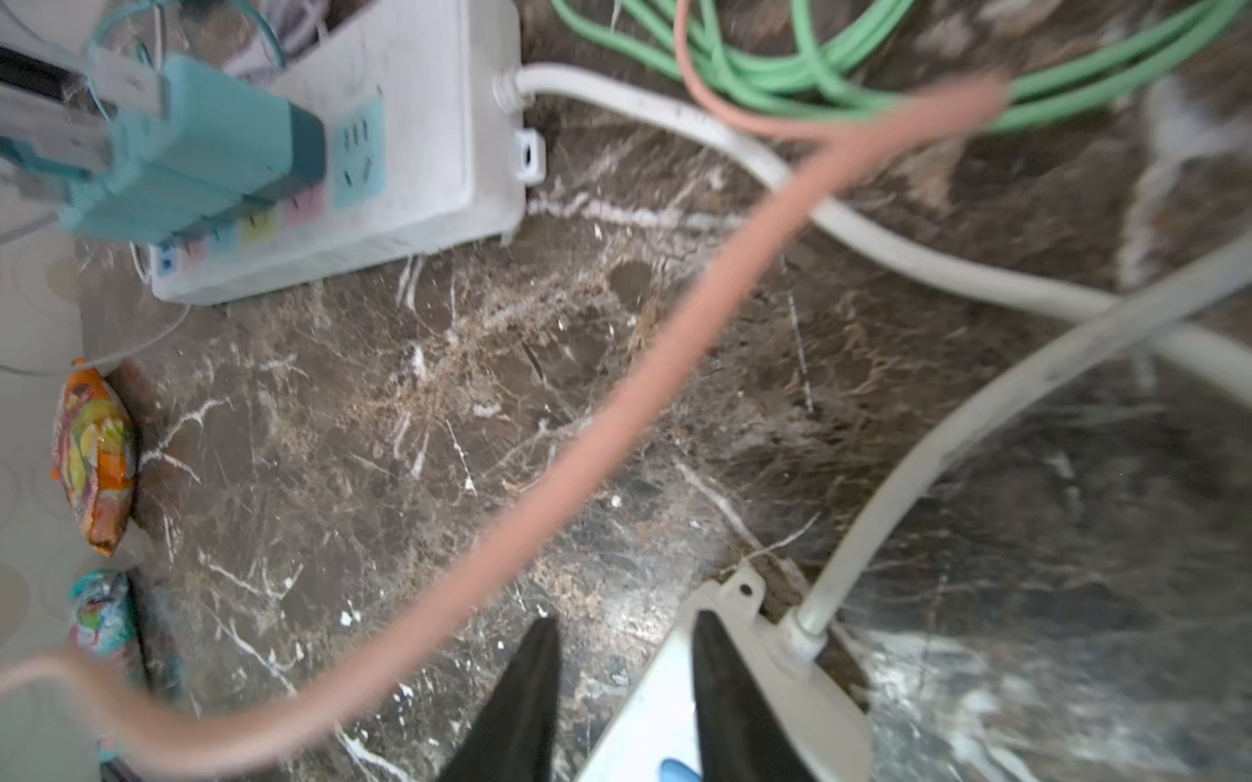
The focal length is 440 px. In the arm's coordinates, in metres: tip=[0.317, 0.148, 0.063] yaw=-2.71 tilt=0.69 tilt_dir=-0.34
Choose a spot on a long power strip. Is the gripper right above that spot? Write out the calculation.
Long power strip: pixel (432, 167)
Where the gripper would land: (702, 557)
Offset right in the picture ≈ -0.083 m
Offset up in the picture ≈ 0.120 m
Picture right, in the arm's axes = (cos(yaw), sin(yaw)) = (cos(-2.71), sin(-2.71)) = (-0.908, -0.418)
Picture up, in the arm's axes = (-sin(yaw), cos(yaw)) = (0.418, -0.908)
Move = offset right * picture right + offset up * picture up = -0.083 * (-0.908, -0.418) + 0.120 * (0.418, -0.908) = (0.126, -0.074) m
New position = tip + move = (0.317, 0.148) + (0.126, -0.074) = (0.443, 0.074) m
Length of the move = sqrt(0.126^2 + (-0.074)^2) = 0.146 m
Lined up (within 0.02 m)? 0.146 >= 0.02, so no
